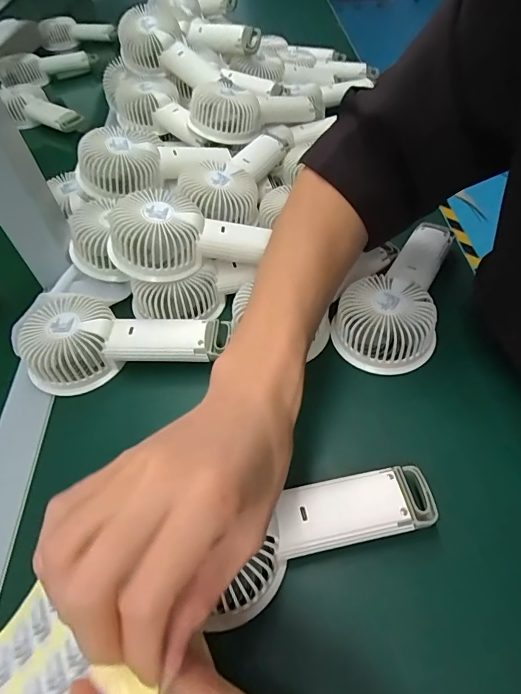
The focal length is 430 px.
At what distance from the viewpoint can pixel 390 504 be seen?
272mm

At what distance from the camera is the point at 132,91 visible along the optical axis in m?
0.553

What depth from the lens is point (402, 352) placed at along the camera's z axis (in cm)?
35.0

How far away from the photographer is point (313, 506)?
0.273 m

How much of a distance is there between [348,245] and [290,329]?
10.1cm

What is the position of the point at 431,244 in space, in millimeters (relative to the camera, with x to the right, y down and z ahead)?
(170, -103, 415)

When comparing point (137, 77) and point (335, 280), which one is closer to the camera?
point (335, 280)

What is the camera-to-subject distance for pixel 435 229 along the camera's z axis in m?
0.422

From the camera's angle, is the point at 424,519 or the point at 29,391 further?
the point at 29,391

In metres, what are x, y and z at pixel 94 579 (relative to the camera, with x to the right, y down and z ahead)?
(-0.057, 0.081, 0.154)

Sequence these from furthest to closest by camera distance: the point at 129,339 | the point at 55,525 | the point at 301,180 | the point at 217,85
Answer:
the point at 217,85 > the point at 129,339 > the point at 301,180 > the point at 55,525

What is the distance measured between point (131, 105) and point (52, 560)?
548mm

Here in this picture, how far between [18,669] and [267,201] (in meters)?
0.418

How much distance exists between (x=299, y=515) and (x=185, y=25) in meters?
0.658

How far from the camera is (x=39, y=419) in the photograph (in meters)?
0.381

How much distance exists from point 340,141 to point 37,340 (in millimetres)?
289

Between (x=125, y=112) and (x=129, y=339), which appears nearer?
(x=129, y=339)

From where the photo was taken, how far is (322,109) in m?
0.624

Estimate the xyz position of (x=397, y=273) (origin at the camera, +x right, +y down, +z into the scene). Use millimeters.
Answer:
(127, -68, 388)

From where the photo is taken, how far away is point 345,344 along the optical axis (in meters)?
0.368

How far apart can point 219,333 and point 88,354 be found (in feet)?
0.369

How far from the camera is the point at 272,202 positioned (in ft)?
1.502

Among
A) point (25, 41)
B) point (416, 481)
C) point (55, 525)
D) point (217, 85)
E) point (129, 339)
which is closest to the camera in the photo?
point (55, 525)
